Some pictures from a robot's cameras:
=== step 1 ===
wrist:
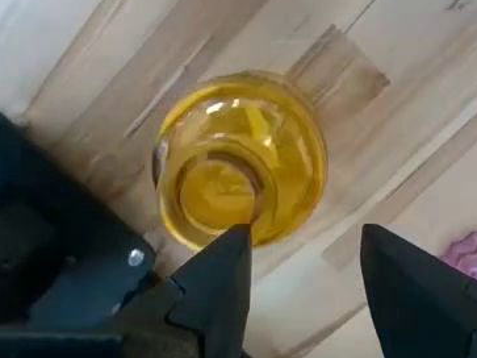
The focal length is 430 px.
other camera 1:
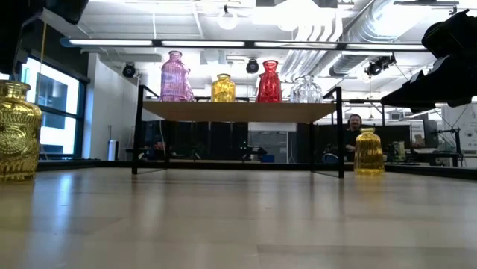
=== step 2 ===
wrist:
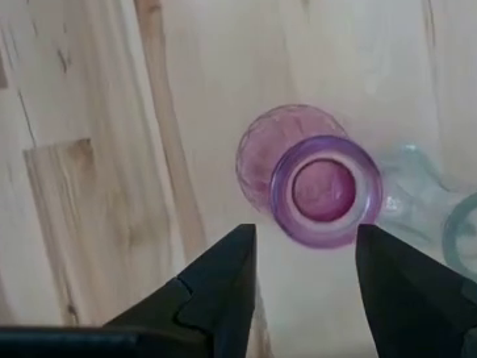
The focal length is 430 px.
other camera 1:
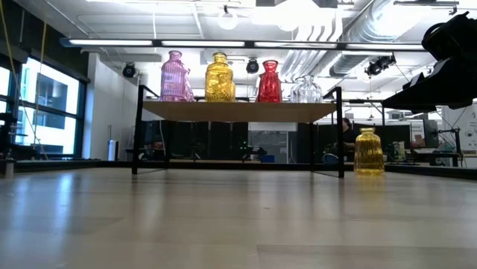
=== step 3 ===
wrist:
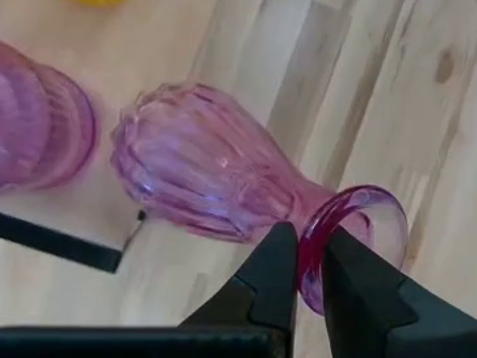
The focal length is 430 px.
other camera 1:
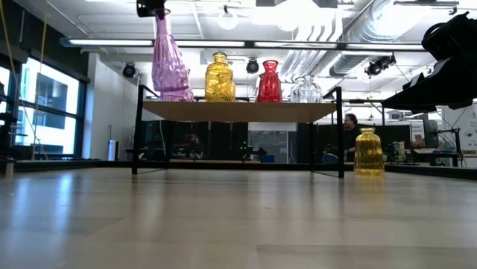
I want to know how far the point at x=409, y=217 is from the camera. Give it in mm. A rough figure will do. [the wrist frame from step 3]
around 421mm

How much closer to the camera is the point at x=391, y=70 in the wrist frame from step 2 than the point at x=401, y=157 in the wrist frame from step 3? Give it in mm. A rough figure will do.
154mm

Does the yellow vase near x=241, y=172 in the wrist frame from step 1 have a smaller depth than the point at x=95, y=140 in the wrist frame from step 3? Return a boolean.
true

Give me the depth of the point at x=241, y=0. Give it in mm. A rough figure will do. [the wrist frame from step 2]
around 264mm

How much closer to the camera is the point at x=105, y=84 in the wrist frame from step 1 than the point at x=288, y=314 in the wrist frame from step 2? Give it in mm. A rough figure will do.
38mm

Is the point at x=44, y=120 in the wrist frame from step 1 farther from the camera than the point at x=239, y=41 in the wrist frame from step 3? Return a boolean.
false

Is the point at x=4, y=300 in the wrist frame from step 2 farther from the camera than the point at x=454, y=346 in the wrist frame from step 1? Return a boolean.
true

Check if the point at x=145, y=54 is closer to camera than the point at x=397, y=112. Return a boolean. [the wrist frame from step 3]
true

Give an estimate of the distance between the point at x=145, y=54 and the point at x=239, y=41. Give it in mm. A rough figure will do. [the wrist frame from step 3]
around 169mm

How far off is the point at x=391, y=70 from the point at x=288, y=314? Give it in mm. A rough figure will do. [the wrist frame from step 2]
around 172mm

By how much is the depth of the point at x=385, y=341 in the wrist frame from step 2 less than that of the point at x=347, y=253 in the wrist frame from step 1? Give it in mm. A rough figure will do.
163mm

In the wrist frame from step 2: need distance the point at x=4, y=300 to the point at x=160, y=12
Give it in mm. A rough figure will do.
around 211mm

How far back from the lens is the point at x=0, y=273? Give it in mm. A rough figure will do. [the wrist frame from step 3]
around 382mm

